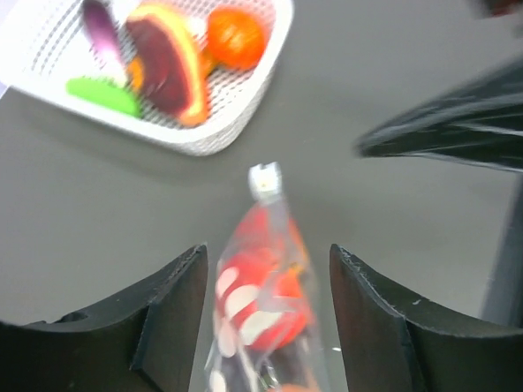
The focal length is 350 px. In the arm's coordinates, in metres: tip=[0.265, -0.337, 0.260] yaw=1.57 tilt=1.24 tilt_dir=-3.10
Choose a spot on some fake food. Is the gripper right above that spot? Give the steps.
Fake food: at (167, 71)
Where the gripper would land: (300, 306)
Offset right in the picture ~ -0.147 m
Offset up in the picture ~ 0.270 m
Picture right, in the arm's axes = (cos(yaw), sin(yaw)) = (cos(1.57), sin(1.57)) = (0.001, 1.000)
Picture up, in the arm's axes = (-sin(yaw), cos(yaw)) = (-1.000, 0.001)
Move = offset right * picture right + offset up * picture up = -0.147 * (0.001, 1.000) + 0.270 * (-1.000, 0.001) = (-0.270, -0.147) m
Target = tip + move = (0.265, -0.337) + (-0.270, -0.147) = (-0.005, -0.484) m
Length of the move = sqrt((-0.270)**2 + (-0.147)**2) = 0.307 m
Lined up (within 0.02 m)? 0.307 >= 0.02, so no
